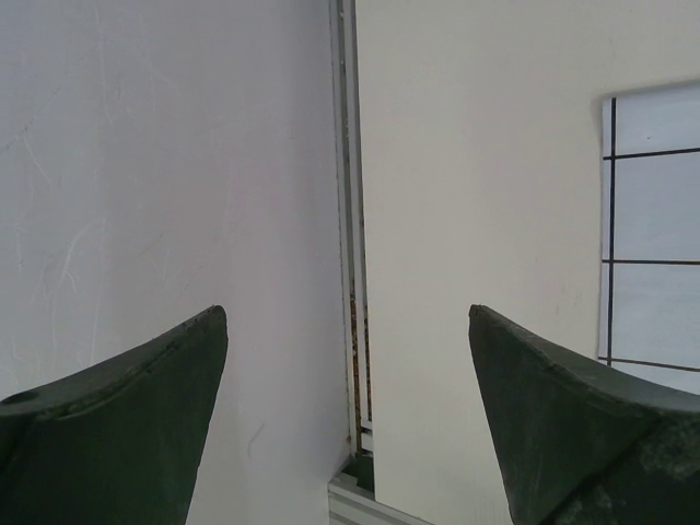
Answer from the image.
the point at (393, 456) depth (from camera):
19.4 in.
estimated 3D distance, the point at (6, 128) to the point at (456, 228):
14.0 in.
camera range to the point at (504, 431):
4.6 in.
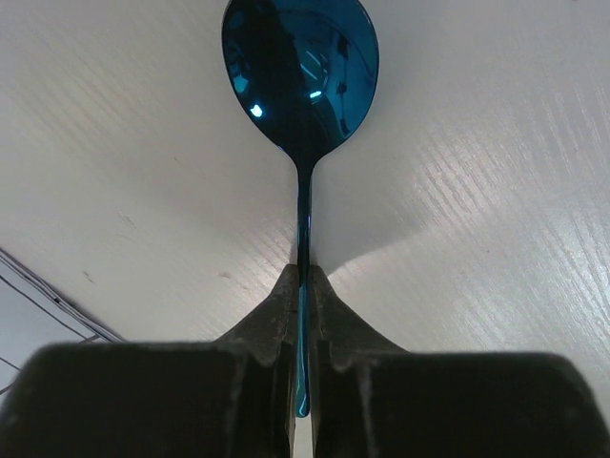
the point at (213, 367) depth (from camera):
1.3 in.
estimated 3D distance, the point at (298, 213) to the point at (213, 367):
4.0 in.
camera range to the point at (298, 213):
5.2 in.
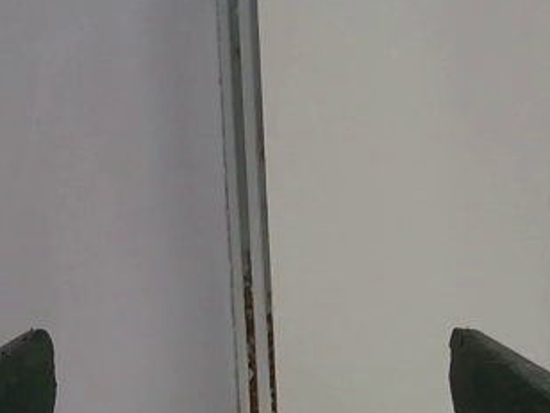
the point at (116, 338) depth (from camera):
17.6 in.
estimated 3D distance, the point at (74, 390) to the point at (406, 201):
9.1 in.
camera range to the point at (31, 412):
5.1 in.
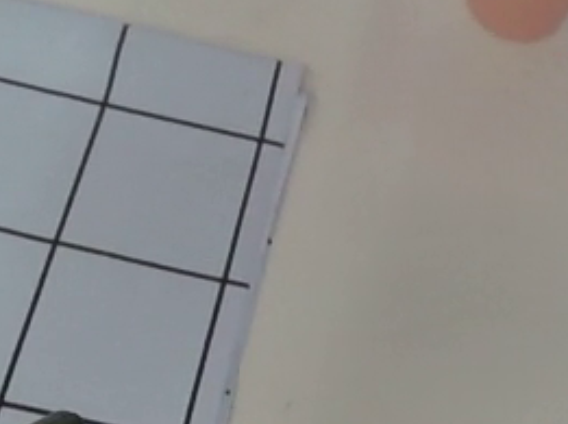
the point at (477, 38) depth (from camera):
20.0 in.
estimated 3D distance, the point at (536, 355) to the point at (514, 396):
1.0 in.
camera range to the point at (536, 355):
16.3 in.
